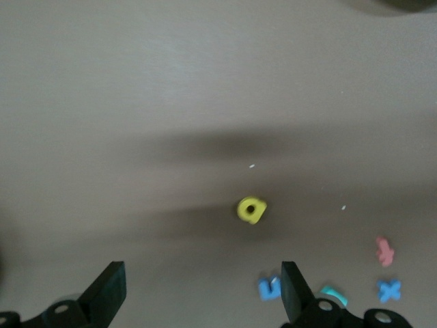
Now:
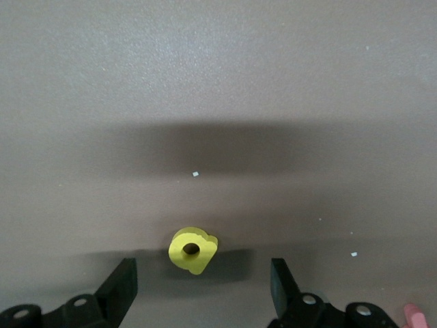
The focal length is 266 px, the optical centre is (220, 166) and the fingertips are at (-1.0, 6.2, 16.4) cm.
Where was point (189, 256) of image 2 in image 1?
[249, 213]
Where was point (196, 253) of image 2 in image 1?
[253, 211]
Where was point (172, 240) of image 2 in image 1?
[241, 202]
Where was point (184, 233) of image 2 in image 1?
[247, 199]
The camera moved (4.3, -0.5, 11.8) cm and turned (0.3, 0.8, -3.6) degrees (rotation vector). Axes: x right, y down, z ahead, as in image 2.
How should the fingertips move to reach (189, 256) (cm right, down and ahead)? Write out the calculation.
In image 1: (249, 213)
Lens distortion: small
Without the rotation = (249, 213) rotated by (-0.3, -0.8, 3.6) degrees = (242, 216)
Disparity in x = 242 − 189 = 53 px
Pixels from centre = 242 − 220 = 22 px
Depth = (focal length × move right − pixels from centre × move ahead) / disparity = (266 × 4.3 − 22 × 11.8) / 53 = (1143.8 − 259.6) / 53 = 884.2 / 53 = 16.7 cm
Right of the camera = (x − centre x) × depth / focal length = (189 − 220) × 16.7 / 266 = -1.9 cm
Down from the camera = (y − centre y) × depth / focal length = (256 − 166) × 16.7 / 266 = 5.7 cm
From the fingertips = (right, down, depth) − fingertips = (-1.9, 5.7, 16.7) − (-1.0, 6.2, 16.4) = (-0.9, -0.5, 0.3) cm
Would the fingertips close on that exact spot? yes
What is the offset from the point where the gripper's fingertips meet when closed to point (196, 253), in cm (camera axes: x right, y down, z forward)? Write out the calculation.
In image 1: (253, 211)
Lens distortion: small
Without the rotation = (253, 211) rotated by (-0.3, -0.8, 3.6) degrees = (246, 214)
Disparity in x = 246 − 196 = 50 px
Pixels from centre = 246 − 220 = 26 px
Depth = (focal length × move right − pixels from centre × move ahead) / disparity = (266 × 4.3 − 26 × 11.8) / 50 = (1143.8 − 306.8) / 50 = 837 / 50 = 16.7 cm
Right of the camera = (x − centre x) × depth / focal length = (196 − 220) × 16.7 / 266 = -1.5 cm
Down from the camera = (y − centre y) × depth / focal length = (253 − 166) × 16.7 / 266 = 5.5 cm
From the fingertips = (right, down, depth) − fingertips = (-1.5, 5.5, 16.7) − (-1.0, 6.2, 16.4) = (-0.5, -0.7, 0.3) cm
Would the fingertips close on that exact spot? yes
